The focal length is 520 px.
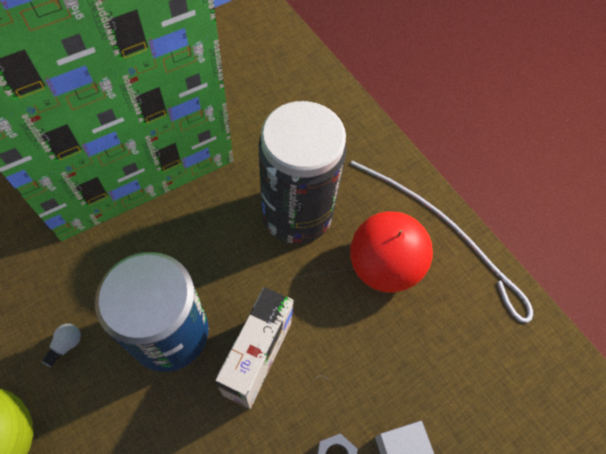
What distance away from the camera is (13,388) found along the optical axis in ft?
1.525

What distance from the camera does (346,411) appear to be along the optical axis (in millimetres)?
470

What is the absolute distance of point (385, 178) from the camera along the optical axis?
57.8 centimetres

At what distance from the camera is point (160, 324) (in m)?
0.386

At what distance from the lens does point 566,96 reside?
5.705ft

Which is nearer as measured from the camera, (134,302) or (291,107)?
(134,302)

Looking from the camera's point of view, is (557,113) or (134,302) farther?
(557,113)

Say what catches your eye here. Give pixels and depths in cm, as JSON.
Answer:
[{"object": "can", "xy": [152, 311], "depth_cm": 39.0}, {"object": "bulb", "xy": [62, 343], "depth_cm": 46.5}, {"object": "box", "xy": [256, 348], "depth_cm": 41.7}]

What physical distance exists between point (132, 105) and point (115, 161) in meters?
0.067

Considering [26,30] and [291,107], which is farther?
[291,107]

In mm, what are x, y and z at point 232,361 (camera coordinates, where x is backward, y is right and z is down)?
(-411, -56, 106)

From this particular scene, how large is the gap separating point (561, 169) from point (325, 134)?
4.634 feet

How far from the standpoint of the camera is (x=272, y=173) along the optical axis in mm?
434

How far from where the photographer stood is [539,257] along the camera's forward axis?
4.808ft

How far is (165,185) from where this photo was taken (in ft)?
1.800

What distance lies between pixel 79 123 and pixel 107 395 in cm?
23.9

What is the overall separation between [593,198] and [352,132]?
1254 millimetres

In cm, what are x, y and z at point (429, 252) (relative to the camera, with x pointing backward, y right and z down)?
(-48.1, 11.7, 2.3)
